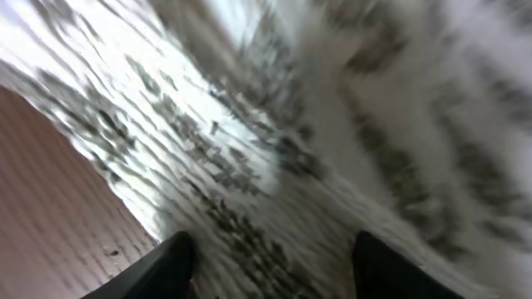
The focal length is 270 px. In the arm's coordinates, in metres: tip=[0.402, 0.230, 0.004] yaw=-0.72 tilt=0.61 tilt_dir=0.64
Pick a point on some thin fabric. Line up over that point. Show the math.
Thin fabric: pixel (285, 124)
Where the gripper would land: (262, 241)
Gap right in the image ≈ 0.009 m
Gap up in the image ≈ 0.045 m
Image right, in the arm's axes = (cos(yaw), sin(yaw)) = (cos(-0.72), sin(-0.72)) = (0.752, -0.659)
Image up, in the arm's axes = (-sin(yaw), cos(yaw)) = (0.659, 0.752)
Move = gap right × image right + gap up × image up = 0.009 × (0.752, -0.659) + 0.045 × (0.659, 0.752) = (0.036, 0.028) m
New position = tip + move = (0.402, 0.230) + (0.036, 0.028) = (0.438, 0.258) m
Length of the move = √(0.036² + 0.028²) = 0.046 m
Lined up to begin with (within 0.02 m)? 0.046 ≥ 0.02, so no
